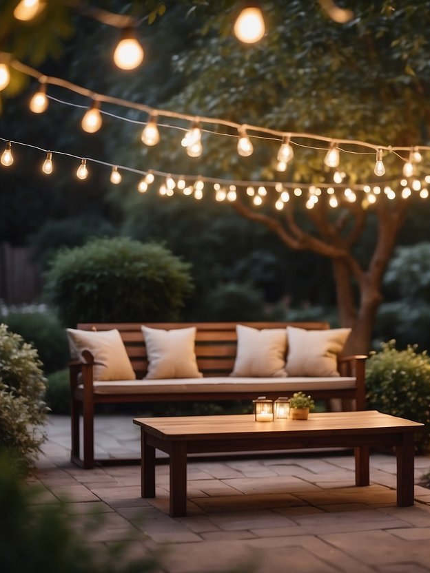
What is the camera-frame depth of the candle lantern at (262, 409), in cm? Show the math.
Opposite edges: (263, 396), (263, 422)
Real size across the line of sight ≈ 15.5 cm
Apparent size = 422 - 396 = 26 px
Focal length ≈ 920 px
Distance = focal length · real size / apparent size = 920 · 15.5 / 26 = 548.5 cm
